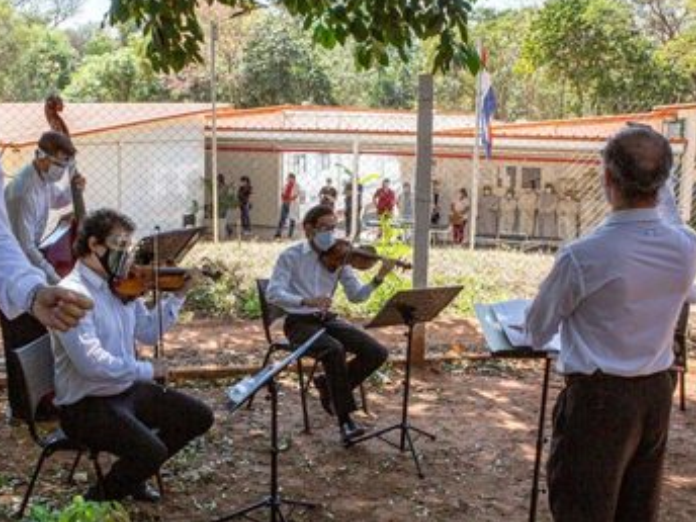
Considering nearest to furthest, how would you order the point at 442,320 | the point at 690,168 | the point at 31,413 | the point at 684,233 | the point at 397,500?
the point at 684,233 → the point at 31,413 → the point at 397,500 → the point at 442,320 → the point at 690,168

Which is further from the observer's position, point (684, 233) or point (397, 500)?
point (397, 500)

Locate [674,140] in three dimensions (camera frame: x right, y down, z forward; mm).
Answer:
(5343, -1979, 13986)

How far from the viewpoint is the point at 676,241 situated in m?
3.01

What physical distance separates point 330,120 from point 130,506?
48.8ft

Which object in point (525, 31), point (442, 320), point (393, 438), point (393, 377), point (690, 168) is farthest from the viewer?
point (525, 31)

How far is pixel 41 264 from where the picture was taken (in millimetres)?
5045

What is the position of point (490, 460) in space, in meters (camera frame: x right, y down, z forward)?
(0.87, 1.23, 5.24)

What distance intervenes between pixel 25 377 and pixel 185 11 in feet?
8.31

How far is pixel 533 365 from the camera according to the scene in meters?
7.27

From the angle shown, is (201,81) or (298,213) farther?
(201,81)

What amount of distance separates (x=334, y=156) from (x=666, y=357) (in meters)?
16.4

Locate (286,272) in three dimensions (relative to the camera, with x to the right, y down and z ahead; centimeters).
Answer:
(-42, 7, 570)

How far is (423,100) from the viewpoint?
6.56 meters

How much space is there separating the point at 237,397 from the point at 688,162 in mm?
10624

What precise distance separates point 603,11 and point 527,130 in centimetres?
1013

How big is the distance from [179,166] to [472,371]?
1125cm

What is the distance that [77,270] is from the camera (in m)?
4.10

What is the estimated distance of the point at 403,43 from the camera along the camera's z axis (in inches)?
187

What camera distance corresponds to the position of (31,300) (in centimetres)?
207

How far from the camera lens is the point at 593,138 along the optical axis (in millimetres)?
15825

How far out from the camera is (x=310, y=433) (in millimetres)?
5560

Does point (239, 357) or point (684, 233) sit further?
point (239, 357)
